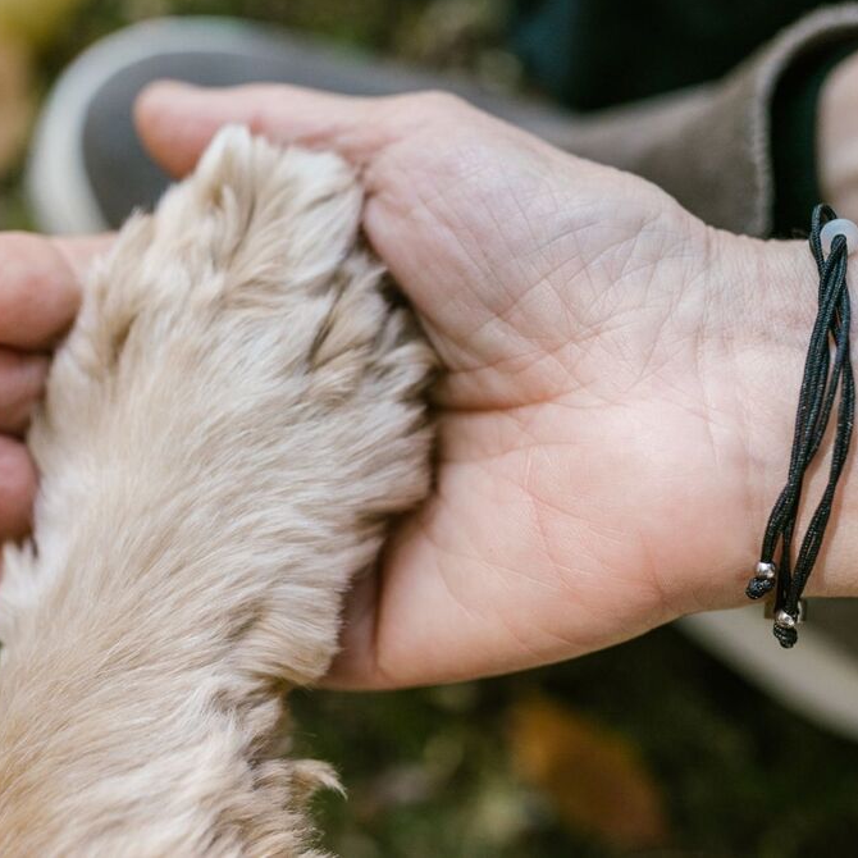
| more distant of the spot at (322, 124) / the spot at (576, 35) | the spot at (576, 35) |
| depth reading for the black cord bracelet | 27.9 centimeters |
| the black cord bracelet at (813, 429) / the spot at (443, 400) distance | 7.0 centimeters |
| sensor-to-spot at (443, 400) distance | 31.8 centimeters |
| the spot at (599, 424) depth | 29.4 centimeters |
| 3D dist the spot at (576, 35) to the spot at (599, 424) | 14.5 centimeters |
